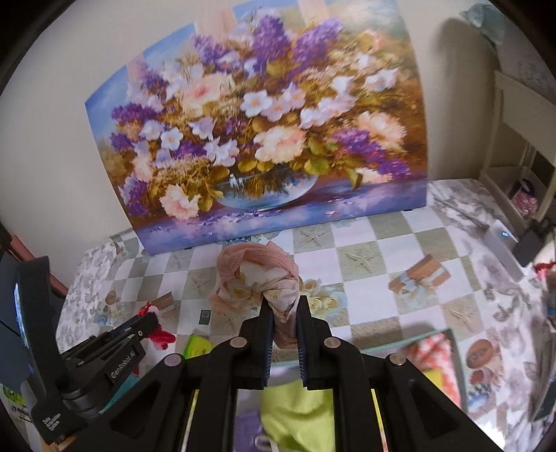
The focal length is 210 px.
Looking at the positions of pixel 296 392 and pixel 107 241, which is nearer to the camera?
pixel 296 392

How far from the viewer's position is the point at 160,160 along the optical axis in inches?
11.96

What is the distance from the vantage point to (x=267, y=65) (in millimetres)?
219

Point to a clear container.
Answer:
(431, 339)

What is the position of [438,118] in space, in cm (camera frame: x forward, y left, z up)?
(28.0, -31.1, 25.1)

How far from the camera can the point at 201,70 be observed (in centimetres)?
21.9

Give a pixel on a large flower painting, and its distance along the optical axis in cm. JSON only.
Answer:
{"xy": [263, 138], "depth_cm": 28.5}

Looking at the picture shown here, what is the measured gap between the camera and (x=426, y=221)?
30.6 cm

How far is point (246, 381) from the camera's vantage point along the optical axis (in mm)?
66

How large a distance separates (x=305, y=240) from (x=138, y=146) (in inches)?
13.53

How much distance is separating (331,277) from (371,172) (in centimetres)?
17.6

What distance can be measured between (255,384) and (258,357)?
0.036 feet

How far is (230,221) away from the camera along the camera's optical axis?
0.370m

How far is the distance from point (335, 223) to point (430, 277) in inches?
7.19

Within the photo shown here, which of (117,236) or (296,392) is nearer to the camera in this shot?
(296,392)

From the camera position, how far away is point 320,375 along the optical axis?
6.5 centimetres

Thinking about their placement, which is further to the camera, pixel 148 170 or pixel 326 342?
pixel 148 170

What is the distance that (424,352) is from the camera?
0.572ft

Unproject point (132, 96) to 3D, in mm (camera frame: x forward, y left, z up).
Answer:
(230, 256, 254)
